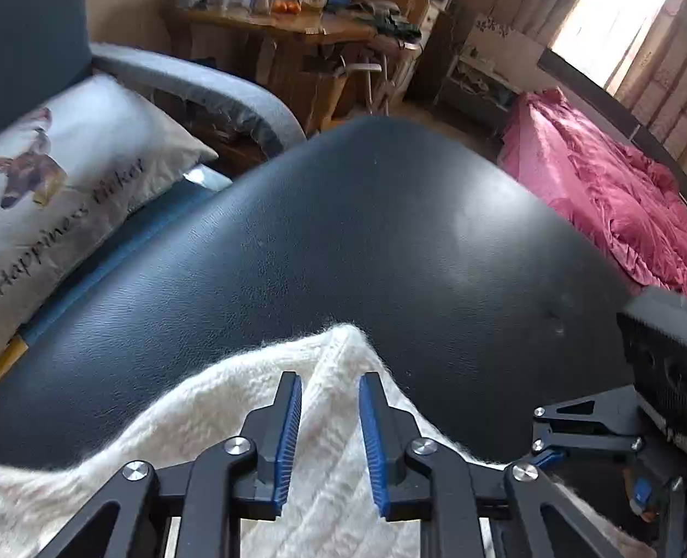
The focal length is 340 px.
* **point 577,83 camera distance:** 73.2 in
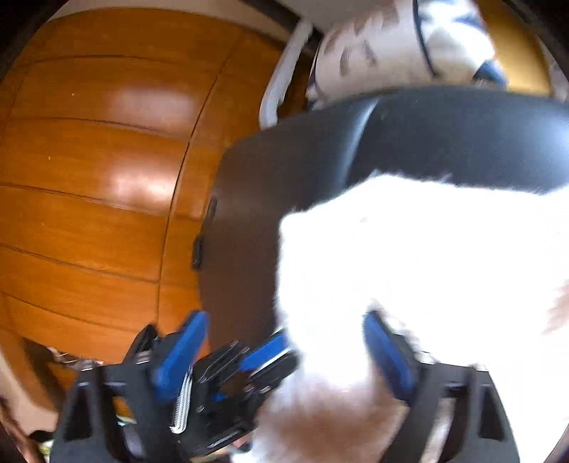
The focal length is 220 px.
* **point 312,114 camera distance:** 10.4 in
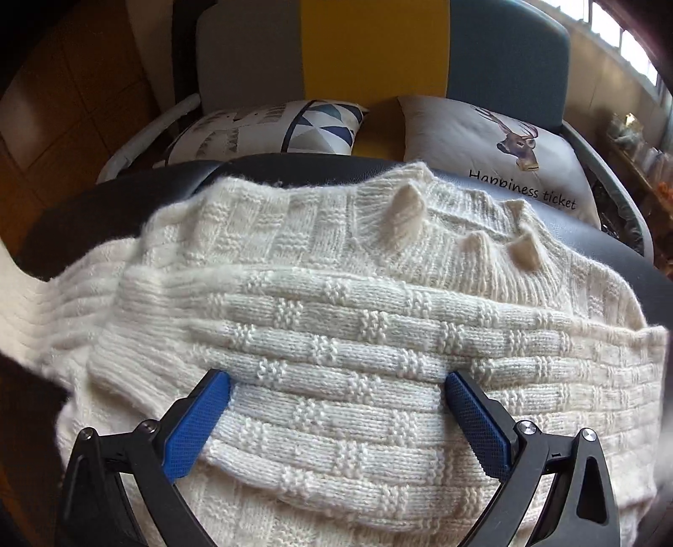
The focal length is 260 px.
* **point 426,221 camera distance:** 6.2 in
